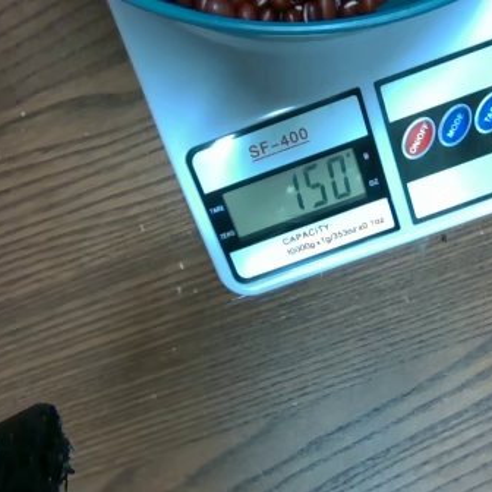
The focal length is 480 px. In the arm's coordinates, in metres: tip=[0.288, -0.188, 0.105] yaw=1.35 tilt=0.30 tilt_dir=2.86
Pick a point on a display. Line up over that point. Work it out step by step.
Display: pixel (318, 185)
Going straight down, the gripper lands at: (291, 300)
Error right in the image: about 0.010 m
Error up in the image: about 0.050 m
Image right, in the arm's axes = (cos(yaw), sin(yaw)) = (cos(1.35), sin(1.35)) = (0.219, 0.976)
Image up, in the arm's axes = (-sin(yaw), cos(yaw)) = (-0.976, 0.219)
Move = error right * image right + error up * image up = 0.010 * (0.219, 0.976) + 0.050 * (-0.976, 0.219) = (-0.047, 0.021) m
Goal = tip + move = (0.288, -0.188) + (-0.047, 0.021) = (0.241, -0.167) m
Length of the move = sqrt((-0.047)^2 + 0.021^2) = 0.051 m
Already lined up (within 0.02 m)? 0.051 >= 0.02, so no
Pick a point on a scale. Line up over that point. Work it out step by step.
Scale: pixel (353, 139)
Going straight down, the gripper lands at: (291, 300)
Error right in the image: about 0.023 m
Error up in the image: about 0.068 m
Image right, in the arm's axes = (cos(yaw), sin(yaw)) = (cos(1.35), sin(1.35)) = (0.219, 0.976)
Image up, in the arm's axes = (-sin(yaw), cos(yaw)) = (-0.976, 0.219)
Move = error right * image right + error up * image up = 0.023 * (0.219, 0.976) + 0.068 * (-0.976, 0.219) = (-0.061, 0.037) m
Goal = tip + move = (0.288, -0.188) + (-0.061, 0.037) = (0.227, -0.151) m
Length of the move = sqrt((-0.061)^2 + 0.037^2) = 0.071 m
Already lined up (within 0.02 m)? 0.071 >= 0.02, so no
